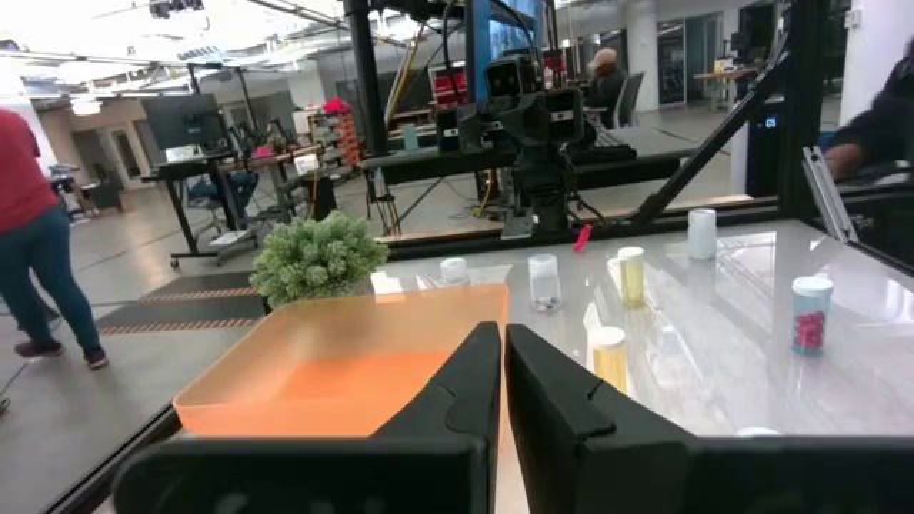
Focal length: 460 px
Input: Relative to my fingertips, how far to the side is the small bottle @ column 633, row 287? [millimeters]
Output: right: 166 millimeters
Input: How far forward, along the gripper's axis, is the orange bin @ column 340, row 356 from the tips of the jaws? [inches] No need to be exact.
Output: 13 inches
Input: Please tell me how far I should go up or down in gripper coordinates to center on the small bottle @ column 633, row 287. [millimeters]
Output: down: 132 millimeters
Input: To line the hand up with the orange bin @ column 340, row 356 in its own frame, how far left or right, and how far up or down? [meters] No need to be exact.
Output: left: 0.14 meters and down: 0.20 meters
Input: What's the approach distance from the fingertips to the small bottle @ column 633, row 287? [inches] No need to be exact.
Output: 13 inches
